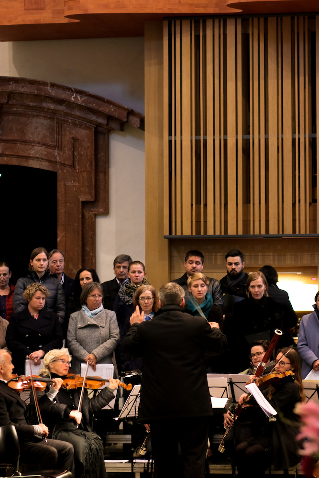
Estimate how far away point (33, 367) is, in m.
10.97
